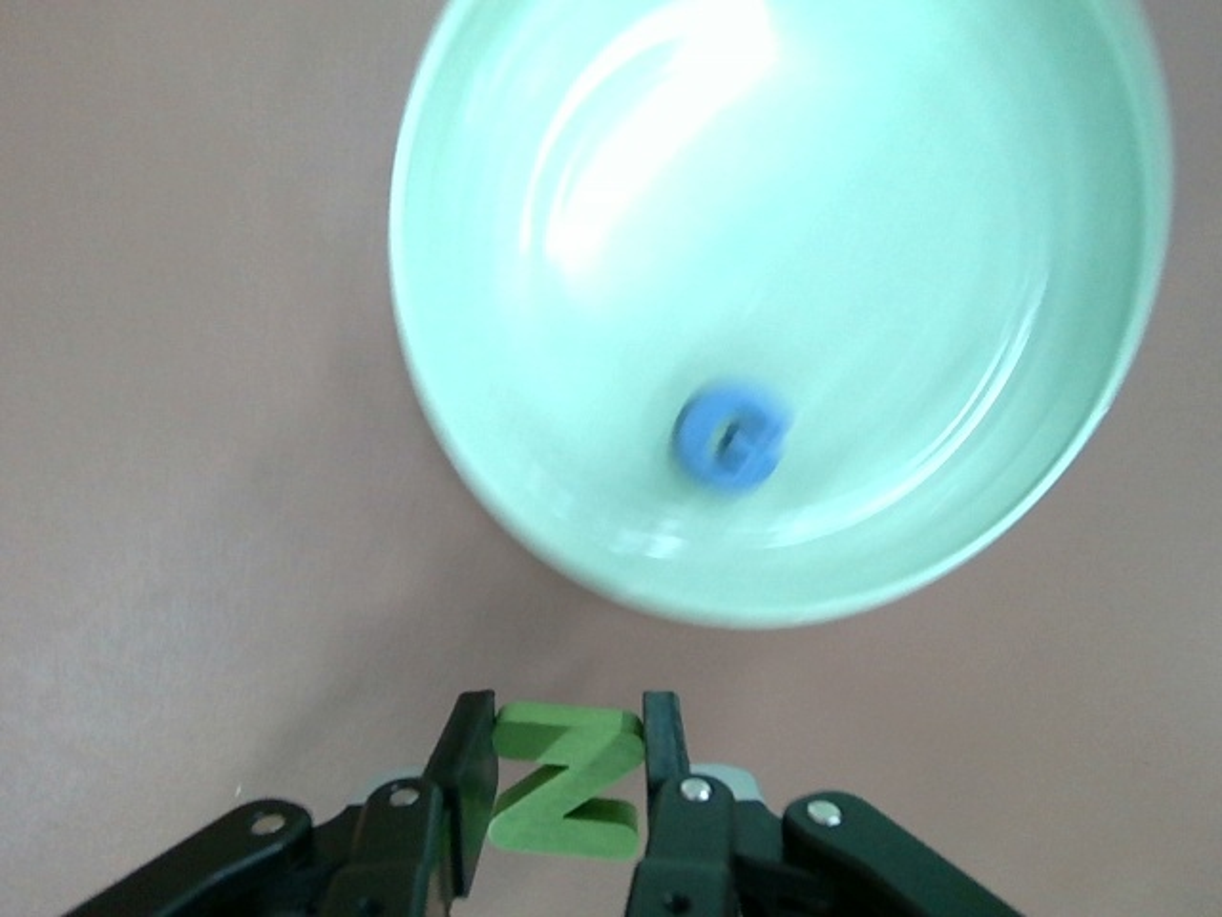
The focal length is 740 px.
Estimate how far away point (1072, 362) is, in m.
0.205
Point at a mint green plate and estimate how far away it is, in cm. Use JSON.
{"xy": [884, 211], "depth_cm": 20.7}
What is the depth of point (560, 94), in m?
0.192
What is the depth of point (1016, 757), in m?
0.253
